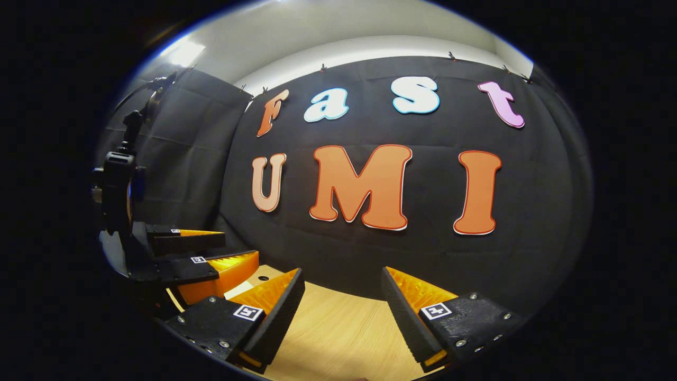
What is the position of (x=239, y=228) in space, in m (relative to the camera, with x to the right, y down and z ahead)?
(-0.623, 0.228, 0.884)

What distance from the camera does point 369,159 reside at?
55.1 cm

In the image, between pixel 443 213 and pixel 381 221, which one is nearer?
pixel 443 213

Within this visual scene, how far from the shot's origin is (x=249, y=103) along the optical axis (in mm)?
1076

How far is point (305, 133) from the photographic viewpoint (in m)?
0.702

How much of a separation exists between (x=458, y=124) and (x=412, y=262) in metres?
0.552

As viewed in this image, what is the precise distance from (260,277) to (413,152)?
924 mm

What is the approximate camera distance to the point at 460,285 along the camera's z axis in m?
0.411

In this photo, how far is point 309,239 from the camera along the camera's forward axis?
2.193ft

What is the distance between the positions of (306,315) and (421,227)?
1.751ft

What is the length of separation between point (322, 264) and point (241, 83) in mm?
1850

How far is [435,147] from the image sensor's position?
46.2 centimetres

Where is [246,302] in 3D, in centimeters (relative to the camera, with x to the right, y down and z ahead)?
(-6.2, 7.9, 7.6)

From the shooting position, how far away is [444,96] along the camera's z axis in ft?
1.431

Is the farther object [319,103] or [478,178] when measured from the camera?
[319,103]

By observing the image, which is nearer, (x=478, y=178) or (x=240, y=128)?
(x=478, y=178)

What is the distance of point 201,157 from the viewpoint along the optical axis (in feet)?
2.700

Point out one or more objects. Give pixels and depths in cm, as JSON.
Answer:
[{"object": "black cloth wall", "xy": [370, 254], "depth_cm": 55.7}]
